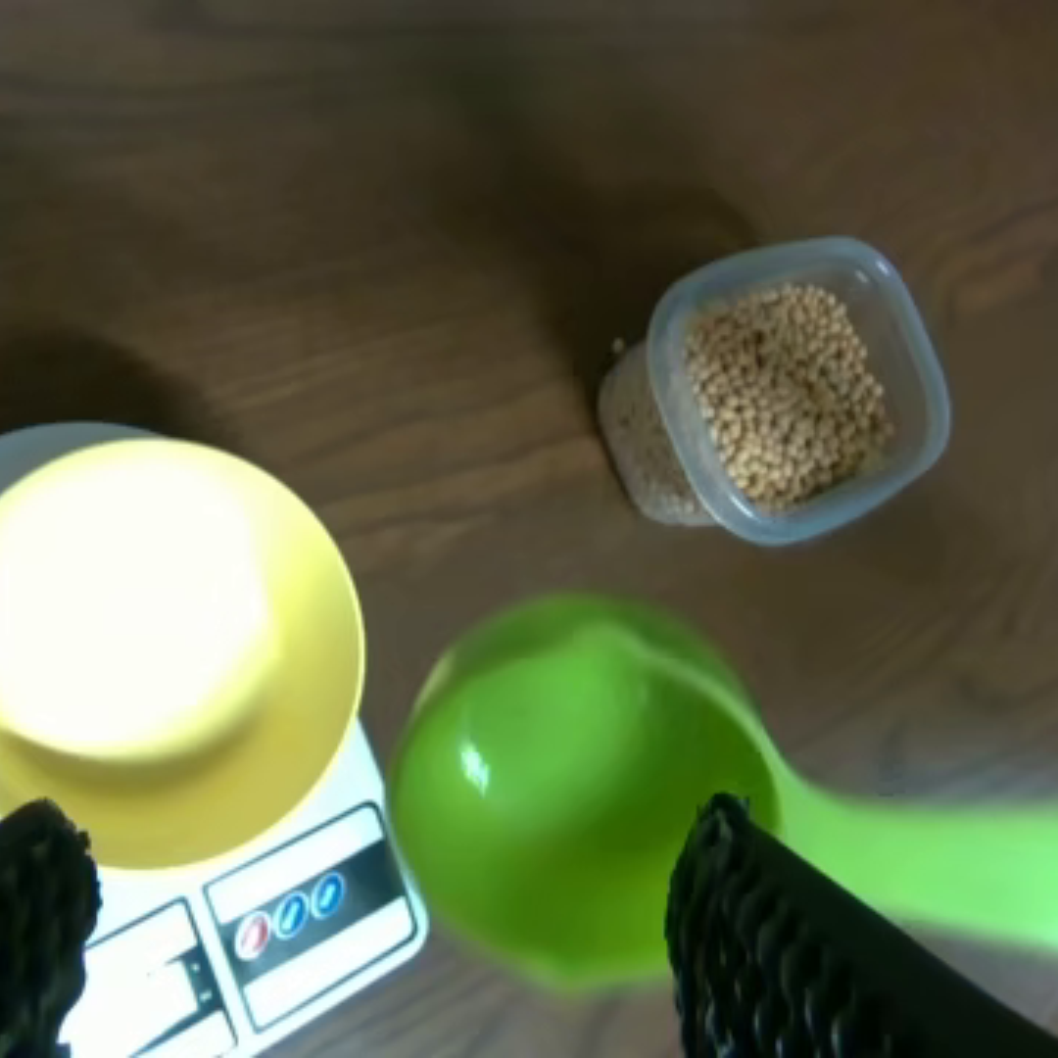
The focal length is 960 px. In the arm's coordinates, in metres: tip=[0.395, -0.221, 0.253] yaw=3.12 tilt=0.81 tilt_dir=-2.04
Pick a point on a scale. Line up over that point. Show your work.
Scale: at (245, 938)
Spot straight below the gripper: (64, 800)
Offset right in the image ≈ 0.061 m
Offset up in the image ≈ -0.044 m
Image right, in the arm's axes = (cos(yaw), sin(yaw)) = (cos(3.12), sin(3.12)) = (-1.000, 0.022)
Image up, in the arm's axes = (-sin(yaw), cos(yaw)) = (-0.022, -1.000)
Move = offset right · image right + offset up · image up = 0.061 · (-1.000, 0.022) + (-0.044) · (-0.022, -1.000) = (-0.060, 0.045) m
Target = tip + move = (0.395, -0.221) + (-0.060, 0.045) = (0.335, -0.176) m
Length of the move = √((-0.060)² + 0.045²) = 0.075 m
Lined up to begin with (within 0.02 m)? 0.075 ≥ 0.02, so no
